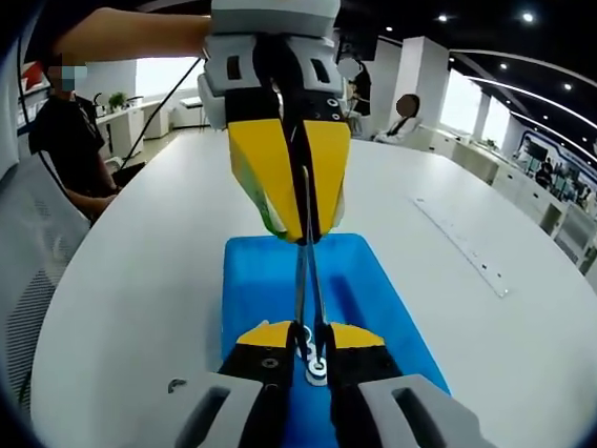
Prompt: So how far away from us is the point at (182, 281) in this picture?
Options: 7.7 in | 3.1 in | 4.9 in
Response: 7.7 in

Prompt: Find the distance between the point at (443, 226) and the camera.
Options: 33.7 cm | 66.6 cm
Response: 33.7 cm

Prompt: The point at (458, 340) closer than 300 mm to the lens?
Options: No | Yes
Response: Yes

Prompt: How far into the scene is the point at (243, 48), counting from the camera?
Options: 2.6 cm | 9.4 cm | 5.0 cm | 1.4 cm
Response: 9.4 cm

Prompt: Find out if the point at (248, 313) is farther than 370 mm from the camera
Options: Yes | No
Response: No

